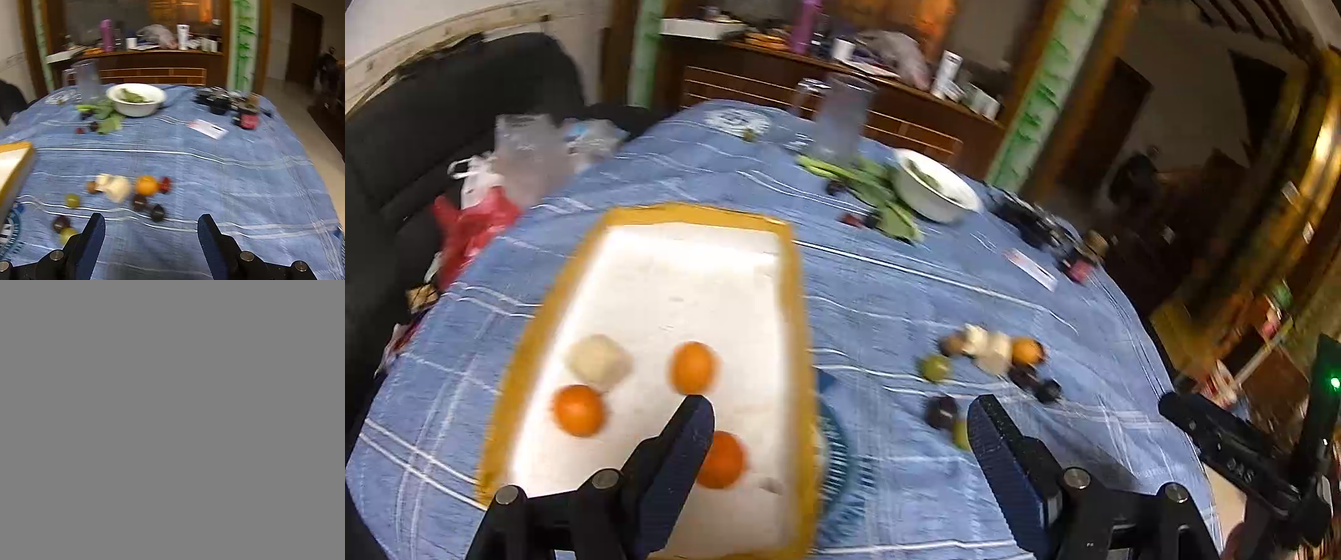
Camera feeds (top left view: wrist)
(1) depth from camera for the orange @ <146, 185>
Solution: 11.0 inches from the camera.
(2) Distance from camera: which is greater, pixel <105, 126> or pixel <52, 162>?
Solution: pixel <105, 126>
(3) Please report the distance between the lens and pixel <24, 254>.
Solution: 6.9 inches or so.
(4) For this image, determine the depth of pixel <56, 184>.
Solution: Close to 11.7 inches.
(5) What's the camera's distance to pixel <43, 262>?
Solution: It's roughly 2.1 inches from the lens.
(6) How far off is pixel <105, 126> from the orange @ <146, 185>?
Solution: Just about 9.7 inches.
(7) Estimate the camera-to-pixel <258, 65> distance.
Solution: Around 45.5 inches.
